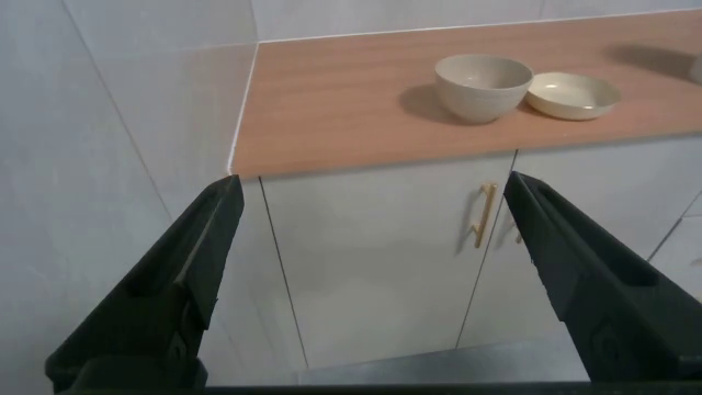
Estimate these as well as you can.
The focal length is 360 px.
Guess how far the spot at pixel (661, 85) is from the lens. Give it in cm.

It's roughly 61.2 cm from the lens.

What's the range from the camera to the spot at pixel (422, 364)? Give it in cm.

Close to 95.0 cm.

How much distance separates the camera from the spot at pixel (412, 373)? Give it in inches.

I'd say 36.9 in.

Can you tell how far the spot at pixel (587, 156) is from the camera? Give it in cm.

Somewhere near 49.2 cm.

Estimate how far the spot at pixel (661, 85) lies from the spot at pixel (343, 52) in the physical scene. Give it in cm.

I get 57.9 cm.

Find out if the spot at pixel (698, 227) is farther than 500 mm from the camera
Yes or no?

yes

